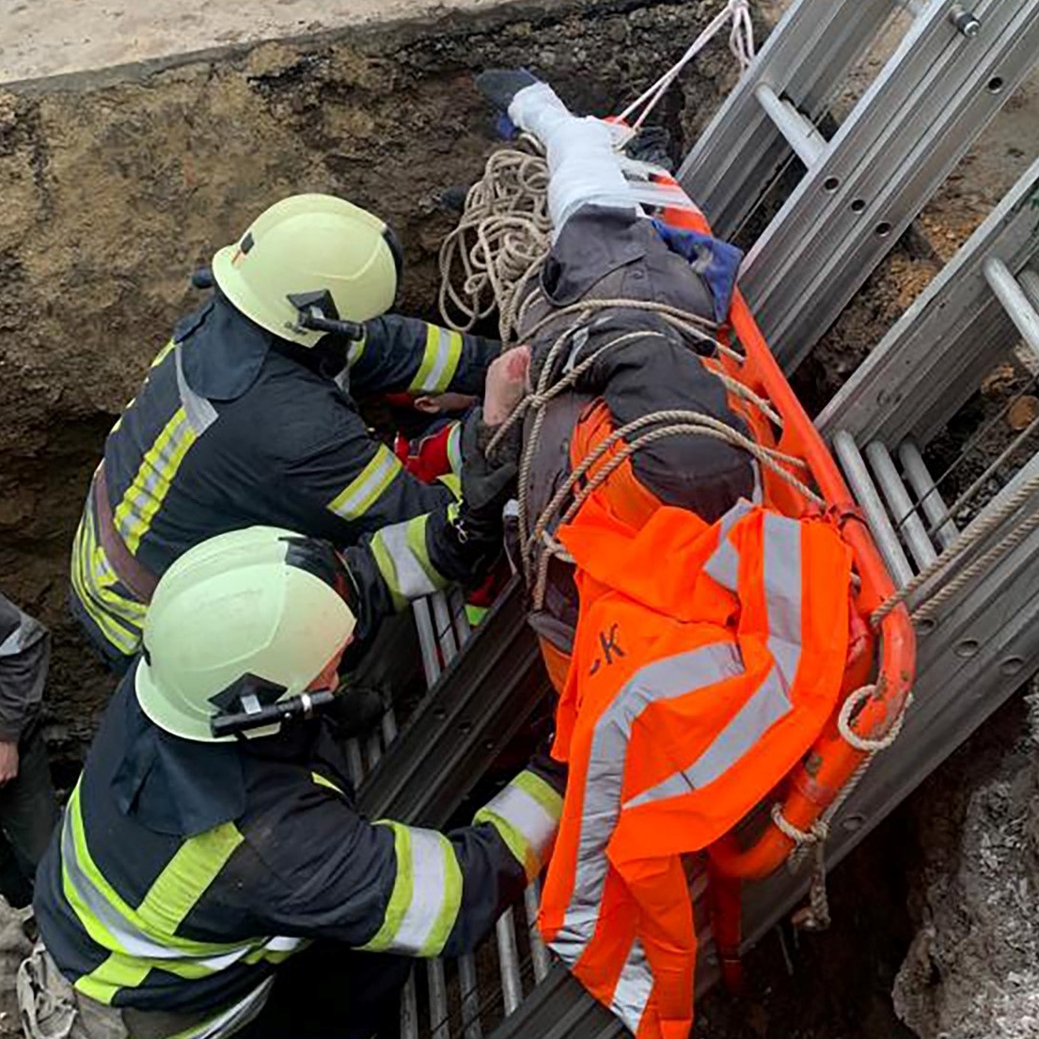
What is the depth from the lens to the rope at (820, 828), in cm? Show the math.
Opposite edges: (907, 691), (817, 930)
Physical span across the view ≈ 40.2 cm
Span in pixels = √((907 − 817)² + (930 − 691)²) = 255 px
Focal length ≈ 1230 px
Distance from the camera = focal length × physical span ÷ span in pixels = 1230 × 40.2 ÷ 255 = 193.9 cm
